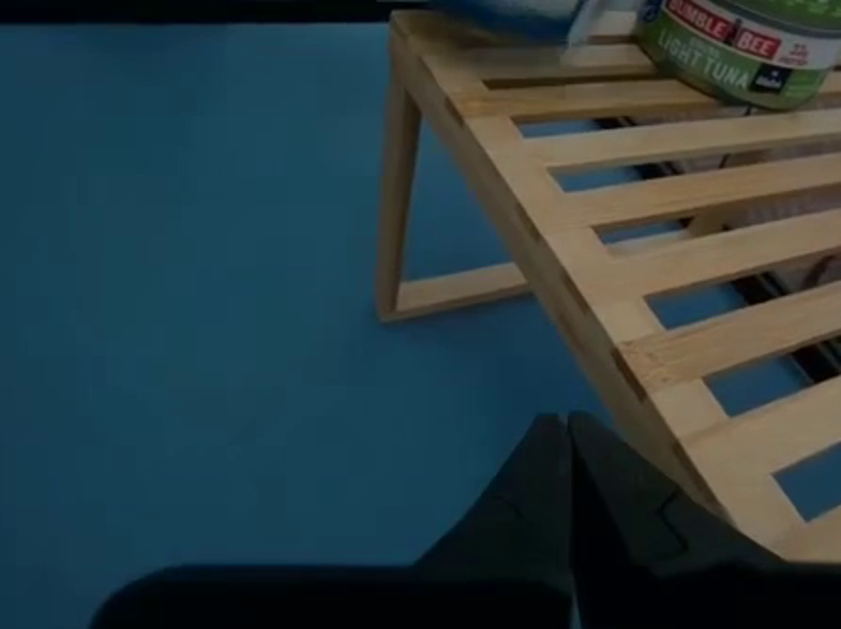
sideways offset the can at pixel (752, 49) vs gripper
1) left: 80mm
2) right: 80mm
2)
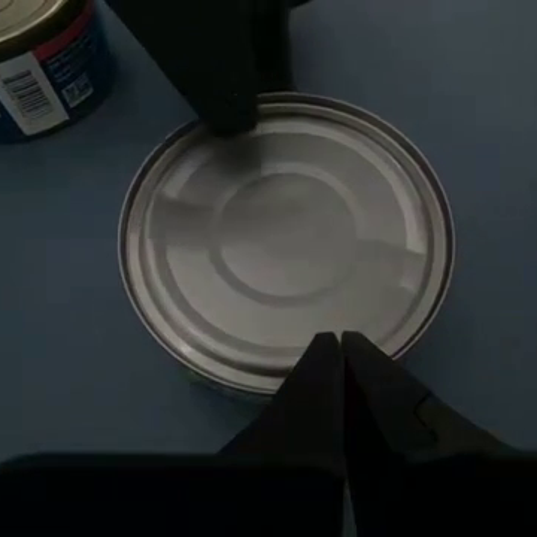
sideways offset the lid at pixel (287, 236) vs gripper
Left: 11mm.
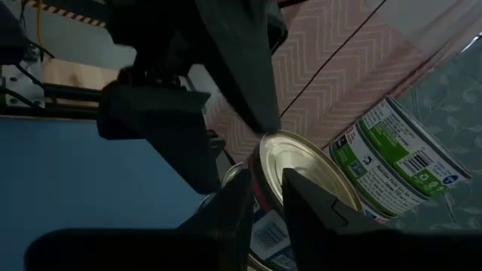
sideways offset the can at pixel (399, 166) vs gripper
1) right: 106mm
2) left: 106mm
1)
